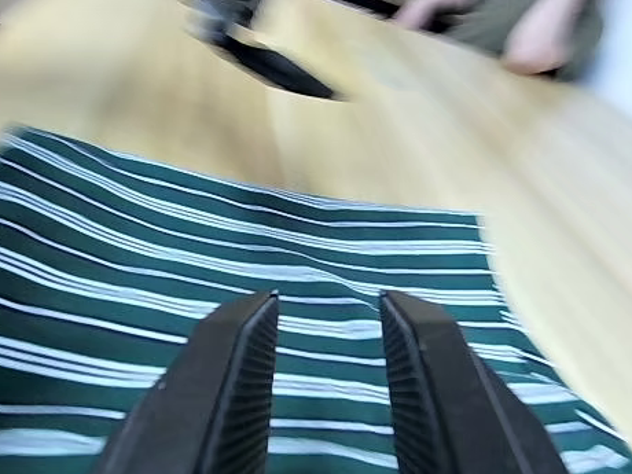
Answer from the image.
Question: Is the spot at pixel [61, 241] nearer to the camera than the spot at pixel [253, 353], or the other way round?
[a] the spot at pixel [253, 353]
[b] the spot at pixel [61, 241]
Answer: a

Question: I want to know how far the spot at pixel [377, 228] is from the camera.
[a] 0.186 m
[b] 0.290 m
[c] 0.119 m
Answer: b

Question: Of the two, the spot at pixel [452, 109] and the spot at pixel [364, 305], which one is farther back?
[a] the spot at pixel [364, 305]
[b] the spot at pixel [452, 109]
Answer: b

Question: Give me the range from the camera to the spot at pixel [279, 272].
[a] 0.160 m
[b] 0.228 m
[c] 0.325 m
[d] 0.112 m
Answer: b

Question: Give the depth of the spot at pixel [125, 285] relative to the camera.
[a] 0.350 m
[b] 0.057 m
[c] 0.105 m
[d] 0.191 m
Answer: d

Question: Determine the distance from the spot at pixel [377, 228] to the spot at pixel [452, 109].
[a] 0.616 m
[b] 0.177 m
[c] 0.331 m
Answer: c

